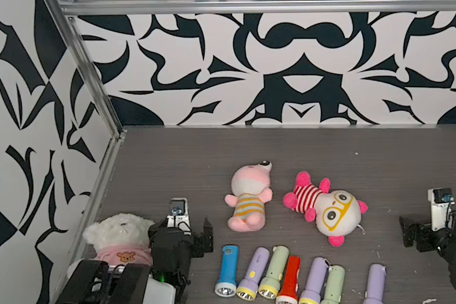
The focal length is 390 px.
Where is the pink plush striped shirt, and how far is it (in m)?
(252, 188), 0.995 m
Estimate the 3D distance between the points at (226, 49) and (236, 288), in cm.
62.3
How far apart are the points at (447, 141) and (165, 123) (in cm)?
90.6
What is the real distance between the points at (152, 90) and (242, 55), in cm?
30.4
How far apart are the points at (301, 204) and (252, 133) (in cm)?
35.7
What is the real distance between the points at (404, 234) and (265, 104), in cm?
58.0
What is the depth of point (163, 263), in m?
0.724
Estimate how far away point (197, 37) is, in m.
1.027
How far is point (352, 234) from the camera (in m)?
0.965
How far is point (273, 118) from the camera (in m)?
1.250
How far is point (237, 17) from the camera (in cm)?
98.9
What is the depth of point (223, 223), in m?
0.960
